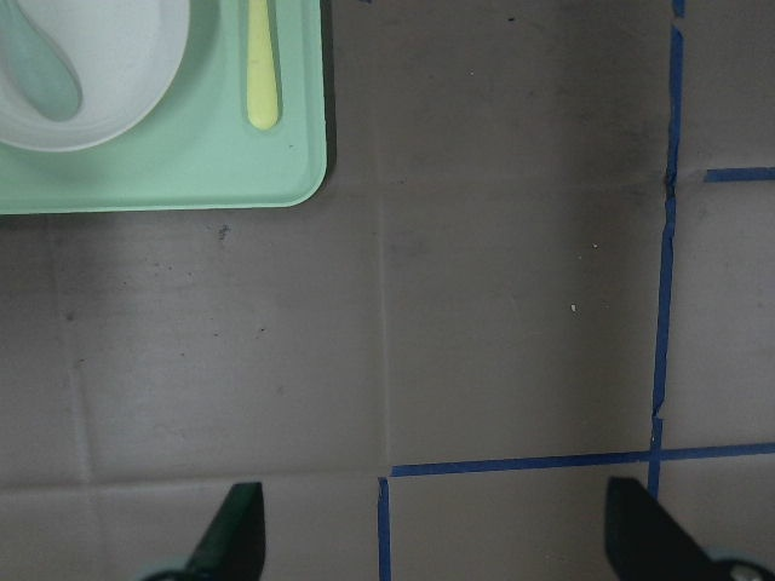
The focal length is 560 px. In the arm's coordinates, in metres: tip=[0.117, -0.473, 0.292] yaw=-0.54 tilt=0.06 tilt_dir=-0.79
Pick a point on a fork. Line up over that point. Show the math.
Fork: pixel (260, 62)
Where the gripper would land: (387, 322)
Error right in the image: about -0.087 m
Error up in the image: about 0.197 m
Image right, in the arm's axes = (cos(yaw), sin(yaw)) = (cos(-0.54), sin(-0.54)) = (0.858, -0.514)
Image up, in the arm's axes = (-sin(yaw), cos(yaw)) = (0.514, 0.858)
Move = error right * image right + error up * image up = -0.087 * (0.858, -0.514) + 0.197 * (0.514, 0.858) = (0.027, 0.214) m
Target = tip + move = (0.117, -0.473) + (0.027, 0.214) = (0.144, -0.259) m
Distance to move = sqrt(0.027^2 + 0.214^2) = 0.216 m
Lined up before moving (within 0.02 m)? 0.216 >= 0.02, so no
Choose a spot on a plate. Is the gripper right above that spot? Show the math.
Plate: pixel (122, 74)
Where the gripper would land: (387, 322)
Error right in the image: about -0.187 m
Error up in the image: about 0.191 m
Image right, in the arm's axes = (cos(yaw), sin(yaw)) = (cos(-0.54), sin(-0.54)) = (0.858, -0.514)
Image up, in the arm's axes = (-sin(yaw), cos(yaw)) = (0.514, 0.858)
Move = error right * image right + error up * image up = -0.187 * (0.858, -0.514) + 0.191 * (0.514, 0.858) = (-0.062, 0.260) m
Target = tip + move = (0.117, -0.473) + (-0.062, 0.260) = (0.055, -0.213) m
Distance to move = sqrt((-0.062)^2 + 0.260^2) = 0.267 m
Lined up (within 0.02 m)? 0.267 >= 0.02, so no
